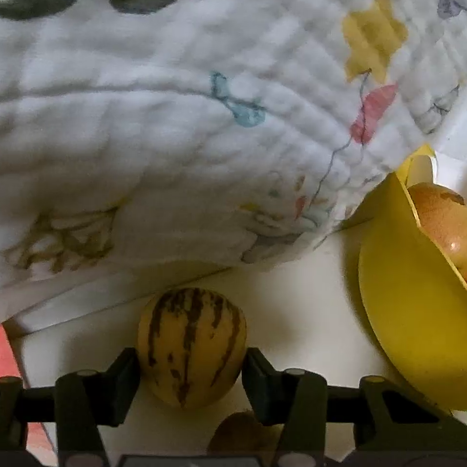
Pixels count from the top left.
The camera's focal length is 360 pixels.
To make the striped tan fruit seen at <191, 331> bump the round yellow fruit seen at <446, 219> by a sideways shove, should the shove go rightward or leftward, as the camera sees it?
Rightward.
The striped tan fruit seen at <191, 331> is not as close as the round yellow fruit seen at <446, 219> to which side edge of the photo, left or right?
Right.
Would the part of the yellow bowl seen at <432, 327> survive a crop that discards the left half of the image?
Yes.
